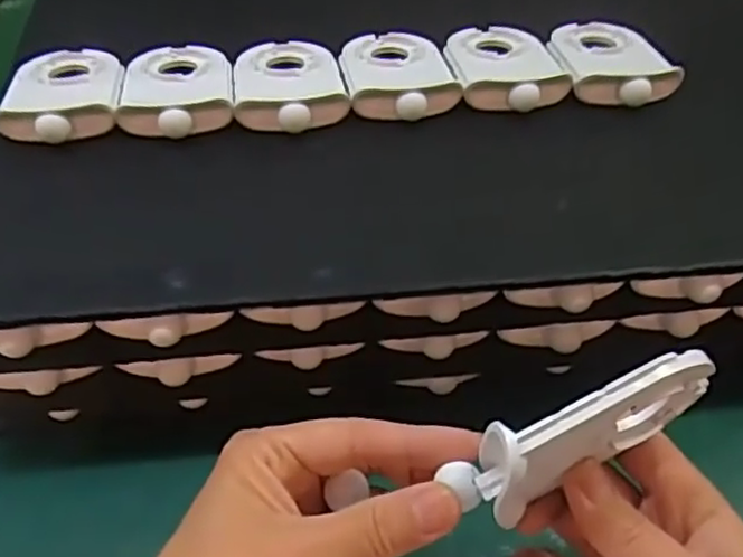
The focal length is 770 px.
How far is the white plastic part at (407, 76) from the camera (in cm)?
42.0
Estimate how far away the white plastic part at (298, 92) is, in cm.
41.0
